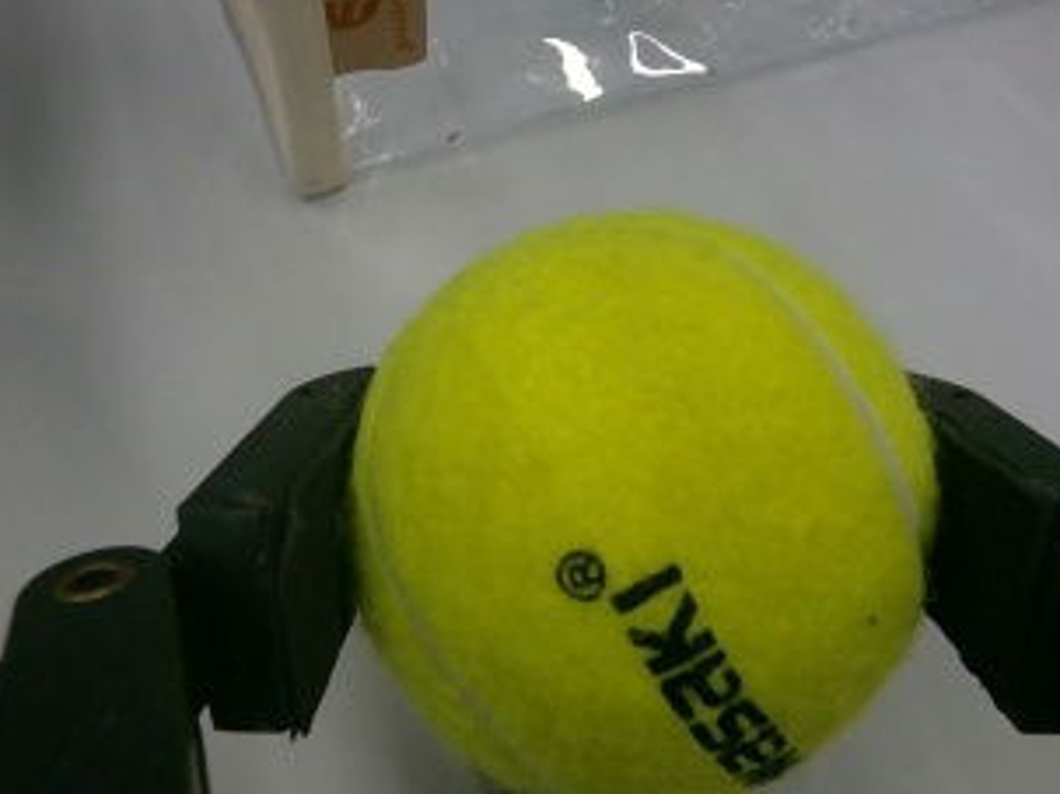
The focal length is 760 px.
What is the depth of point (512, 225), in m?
0.160
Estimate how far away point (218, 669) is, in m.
0.068
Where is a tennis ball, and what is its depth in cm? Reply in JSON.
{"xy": [638, 508], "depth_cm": 6.5}
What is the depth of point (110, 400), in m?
0.139
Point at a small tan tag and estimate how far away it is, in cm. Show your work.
Position in the image: (369, 8)
Endpoints: (327, 13), (425, 13)
Size in pixels = 425 - 327 = 98 px
Actual size ~ 1.6 cm
Depth = focal length * actual size / size in pixels = 760 * 1.6 / 98 = 12.4 cm
